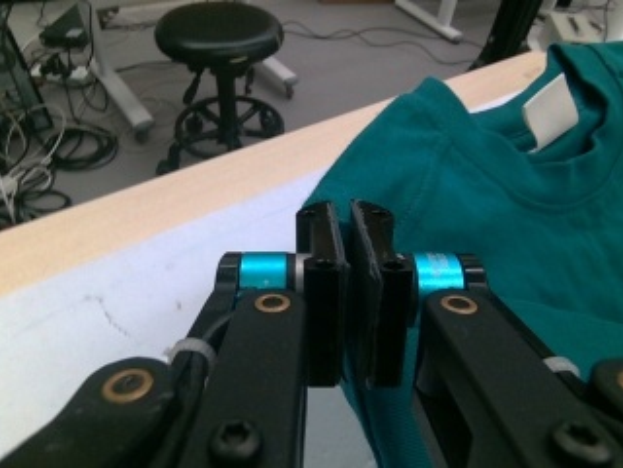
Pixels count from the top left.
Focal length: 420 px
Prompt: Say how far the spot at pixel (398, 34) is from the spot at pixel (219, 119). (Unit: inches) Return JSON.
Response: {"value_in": 50.7}

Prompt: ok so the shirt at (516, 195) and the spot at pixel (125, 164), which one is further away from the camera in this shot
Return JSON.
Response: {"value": "spot at pixel (125, 164)"}

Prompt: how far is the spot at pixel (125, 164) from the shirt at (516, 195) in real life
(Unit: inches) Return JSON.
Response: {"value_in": 51.3}

